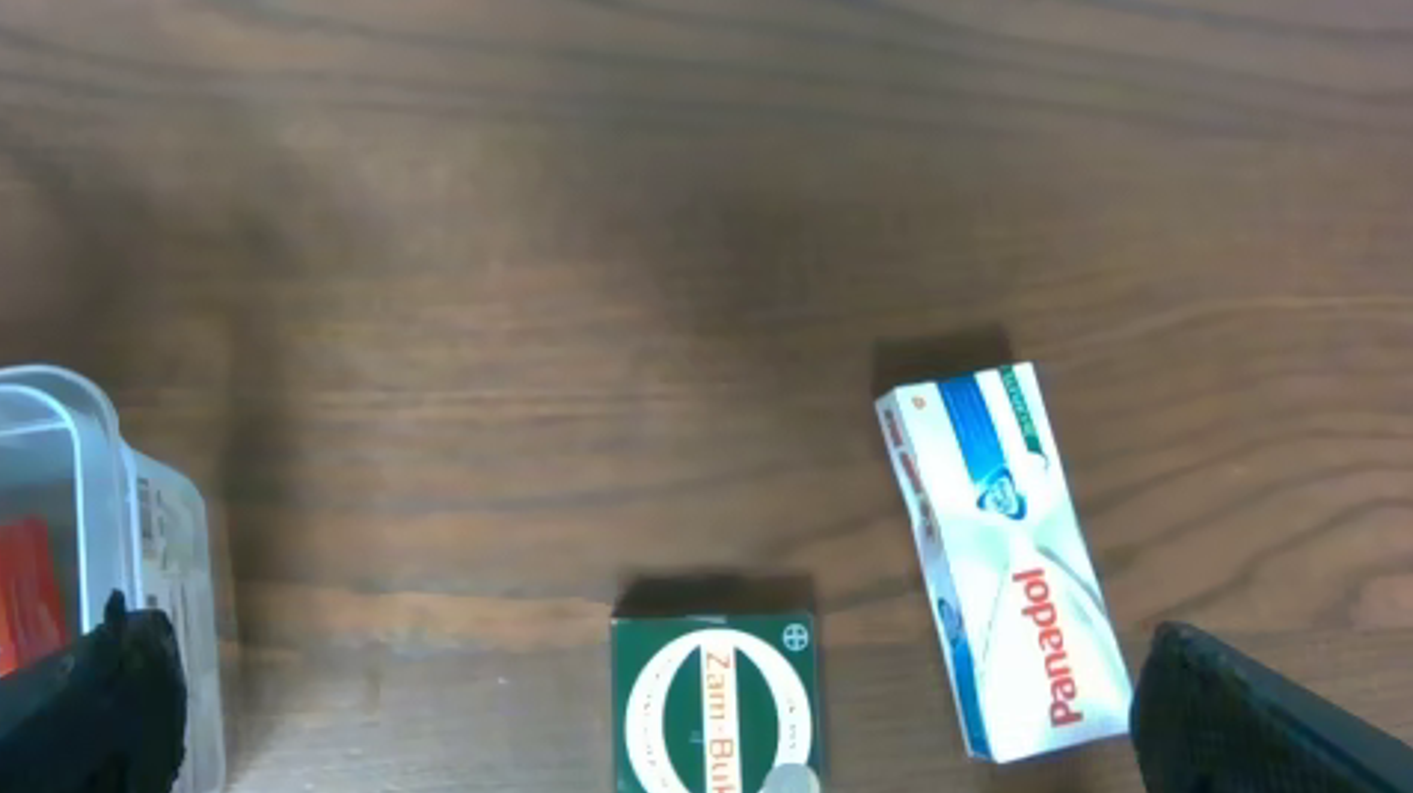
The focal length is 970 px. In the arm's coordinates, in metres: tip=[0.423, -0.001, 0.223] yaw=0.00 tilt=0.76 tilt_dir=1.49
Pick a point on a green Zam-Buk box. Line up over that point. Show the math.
Green Zam-Buk box: at (722, 726)
Where the gripper would land: (605, 678)
Error right in the image ≈ 0.035 m
Error up in the image ≈ -0.013 m
Image right, in the arm's axes = (cos(yaw), sin(yaw)) = (cos(0.00), sin(0.00)) = (1.000, 0.000)
Image up, in the arm's axes = (-sin(yaw), cos(yaw)) = (0.000, 1.000)
Move = error right · image right + error up · image up = 0.035 · (1.000, 0.000) + (-0.013) · (0.000, 1.000) = (0.035, -0.013) m
Goal = tip + move = (0.423, -0.001) + (0.035, -0.013) = (0.458, -0.014) m
Length of the move = √(0.035² + (-0.013)²) = 0.037 m
Already lined up (within 0.02 m)? 0.037 ≥ 0.02, so no
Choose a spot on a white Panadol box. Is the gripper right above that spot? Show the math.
White Panadol box: at (998, 559)
Where the gripper would land: (605, 678)
Error right in the image ≈ 0.123 m
Error up in the image ≈ 0.036 m
Image right, in the arm's axes = (cos(yaw), sin(yaw)) = (cos(0.00), sin(0.00)) = (1.000, 0.000)
Image up, in the arm's axes = (-sin(yaw), cos(yaw)) = (0.000, 1.000)
Move = error right · image right + error up · image up = 0.123 · (1.000, 0.000) + 0.036 · (0.000, 1.000) = (0.123, 0.036) m
Goal = tip + move = (0.423, -0.001) + (0.123, 0.036) = (0.546, 0.035) m
Length of the move = √(0.123² + 0.036²) = 0.128 m
Lined up (within 0.02 m)? 0.128 ≥ 0.02, so no
